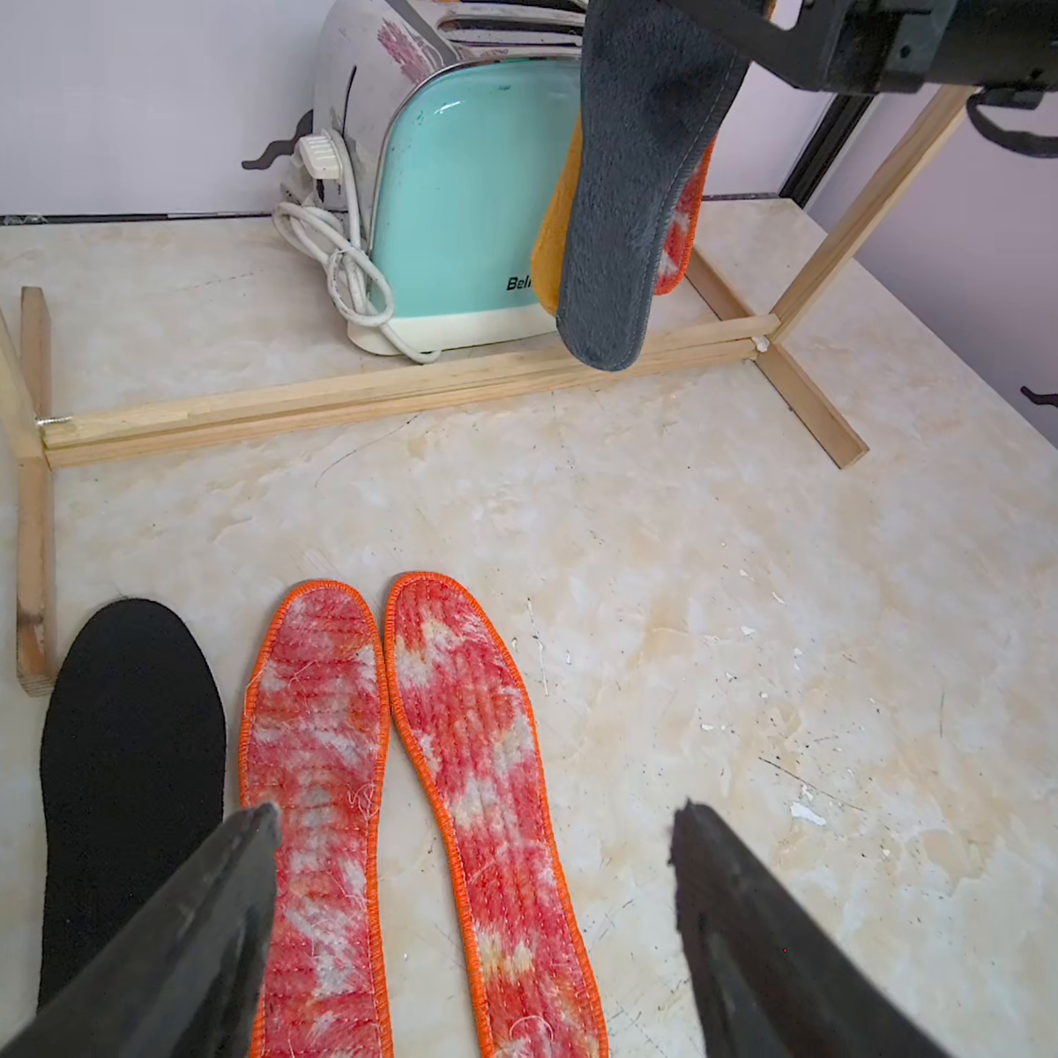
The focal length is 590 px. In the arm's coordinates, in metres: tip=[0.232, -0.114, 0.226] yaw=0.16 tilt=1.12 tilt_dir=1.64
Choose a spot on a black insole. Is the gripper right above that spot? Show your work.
Black insole: pixel (133, 761)
Going straight down, the gripper lands at: (380, 931)
Offset right in the picture ~ -0.121 m
Offset up in the picture ~ 0.062 m
Picture right, in the arm's axes = (cos(yaw), sin(yaw)) = (cos(0.16), sin(0.16)) = (0.987, 0.159)
Picture up, in the arm's axes = (-sin(yaw), cos(yaw)) = (-0.159, 0.987)
Move = offset right * picture right + offset up * picture up = -0.121 * (0.987, 0.159) + 0.062 * (-0.159, 0.987) = (-0.129, 0.042) m
Goal = tip + move = (0.232, -0.114) + (-0.129, 0.042) = (0.103, -0.072) m
Distance to move = sqrt((-0.129)**2 + 0.042**2) = 0.136 m
Lined up (within 0.02 m)? 0.136 >= 0.02, so no
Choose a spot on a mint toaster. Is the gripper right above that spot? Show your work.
Mint toaster: pixel (462, 182)
Going straight down, the gripper lands at: (380, 931)
Offset right in the picture ~ 0.016 m
Offset up in the picture ~ 0.367 m
Picture right, in the arm's axes = (cos(yaw), sin(yaw)) = (cos(0.16), sin(0.16)) = (0.987, 0.159)
Picture up, in the arm's axes = (-sin(yaw), cos(yaw)) = (-0.159, 0.987)
Move = offset right * picture right + offset up * picture up = 0.016 * (0.987, 0.159) + 0.367 * (-0.159, 0.987) = (-0.043, 0.365) m
Goal = tip + move = (0.232, -0.114) + (-0.043, 0.365) = (0.189, 0.251) m
Distance to move = sqrt((-0.043)**2 + 0.365**2) = 0.368 m
Lined up (within 0.02 m)? 0.368 >= 0.02, so no
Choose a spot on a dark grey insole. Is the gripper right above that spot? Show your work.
Dark grey insole: pixel (627, 210)
Going straight down, the gripper lands at: (380, 931)
Offset right in the picture ~ 0.098 m
Offset up in the picture ~ 0.291 m
Picture right, in the arm's axes = (cos(yaw), sin(yaw)) = (cos(0.16), sin(0.16)) = (0.987, 0.159)
Picture up, in the arm's axes = (-sin(yaw), cos(yaw)) = (-0.159, 0.987)
Move = offset right * picture right + offset up * picture up = 0.098 * (0.987, 0.159) + 0.291 * (-0.159, 0.987) = (0.050, 0.303) m
Goal = tip + move = (0.232, -0.114) + (0.050, 0.303) = (0.282, 0.189) m
Distance to move = sqrt(0.050**2 + 0.303**2) = 0.307 m
Lined up (within 0.02 m)? 0.307 >= 0.02, so no
